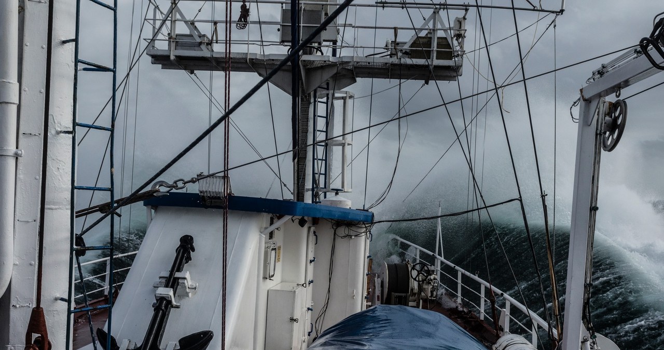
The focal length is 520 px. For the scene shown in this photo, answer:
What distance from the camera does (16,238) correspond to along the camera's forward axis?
128 inches

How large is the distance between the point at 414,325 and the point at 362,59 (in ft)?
19.8

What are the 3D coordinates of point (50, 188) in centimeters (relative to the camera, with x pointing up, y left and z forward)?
(-9, 181, 332)

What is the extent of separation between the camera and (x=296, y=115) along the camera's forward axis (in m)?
7.79

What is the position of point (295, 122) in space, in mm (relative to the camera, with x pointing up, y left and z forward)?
(803, 558, 7887)

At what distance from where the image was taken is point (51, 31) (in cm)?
325

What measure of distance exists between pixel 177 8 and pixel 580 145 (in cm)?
678

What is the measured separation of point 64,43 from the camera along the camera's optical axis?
131 inches

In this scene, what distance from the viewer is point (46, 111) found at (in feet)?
10.7

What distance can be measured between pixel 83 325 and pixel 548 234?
5429mm

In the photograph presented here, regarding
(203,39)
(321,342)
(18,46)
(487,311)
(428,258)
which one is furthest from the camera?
(428,258)

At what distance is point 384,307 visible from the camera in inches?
174

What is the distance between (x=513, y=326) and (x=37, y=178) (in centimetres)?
1572

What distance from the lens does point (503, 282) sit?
20.7 m

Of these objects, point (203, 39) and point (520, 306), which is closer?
point (520, 306)

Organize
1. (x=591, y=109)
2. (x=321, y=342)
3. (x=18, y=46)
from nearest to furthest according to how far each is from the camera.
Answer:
(x=18, y=46) → (x=321, y=342) → (x=591, y=109)

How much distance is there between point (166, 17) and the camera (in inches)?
307

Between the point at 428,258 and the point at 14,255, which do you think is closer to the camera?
the point at 14,255

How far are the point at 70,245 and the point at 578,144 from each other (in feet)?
14.0

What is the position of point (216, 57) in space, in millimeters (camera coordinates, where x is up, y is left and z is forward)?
(2097, 2069, 9227)

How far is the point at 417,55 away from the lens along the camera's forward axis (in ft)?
30.2

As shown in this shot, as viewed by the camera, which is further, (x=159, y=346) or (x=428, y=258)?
(x=428, y=258)

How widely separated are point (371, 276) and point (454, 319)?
13.3 ft
